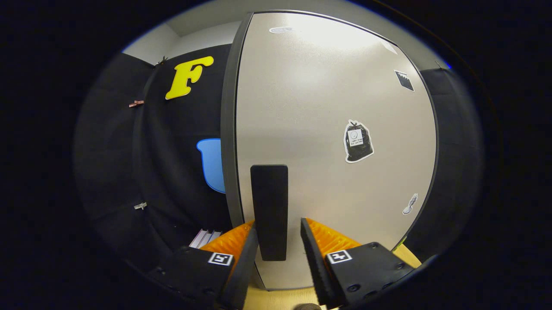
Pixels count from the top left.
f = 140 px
Is the shoe cabinet door at (332, 128) nearer the camera than the spot at (167, 113), or is it the reverse? Tell me briefly.

the shoe cabinet door at (332, 128)

Give an estimate of the distance between the spot at (186, 115) and the shoe cabinet door at (332, 128). Tell me briefly.

It comes to 691 mm.

I want to know how far the spot at (186, 115) is from the camera. Tell me briefly.

Approximately 551 mm.

Compare the depth of the spot at (177, 230) and the spot at (186, 73); which is closer to the camera? Tell me briefly.

Closer: the spot at (186, 73)

Depth estimate for the spot at (193, 168), please. Tell me briefly.

I'd say 594 mm.

does the camera sit more than 410 mm from the spot at (201, 201)

Yes.

How much distance separates the camera from the spot at (196, 116)? Tell me briefly.

Its depth is about 562 mm.

